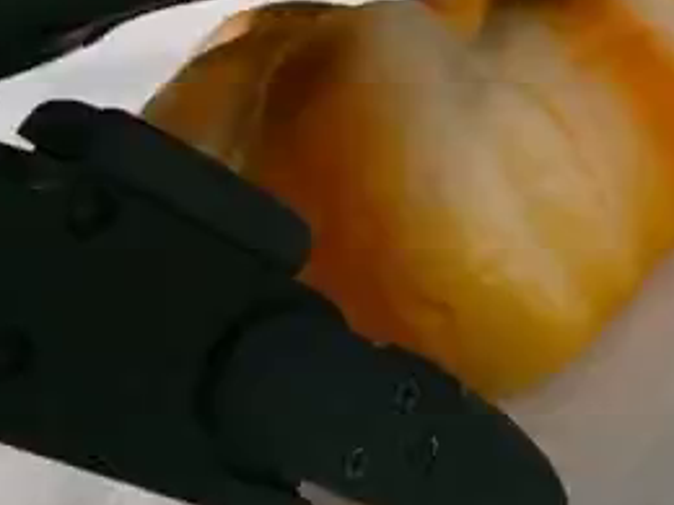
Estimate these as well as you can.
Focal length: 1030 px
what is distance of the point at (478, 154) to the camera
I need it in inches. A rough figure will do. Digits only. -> 5
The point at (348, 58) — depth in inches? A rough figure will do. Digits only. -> 5
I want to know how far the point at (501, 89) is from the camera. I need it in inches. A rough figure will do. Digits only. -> 5
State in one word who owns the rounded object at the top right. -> Unknown
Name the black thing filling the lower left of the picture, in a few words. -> A robot gripper finger
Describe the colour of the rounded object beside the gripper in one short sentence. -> It is golden orange-brown with paler cream patches.
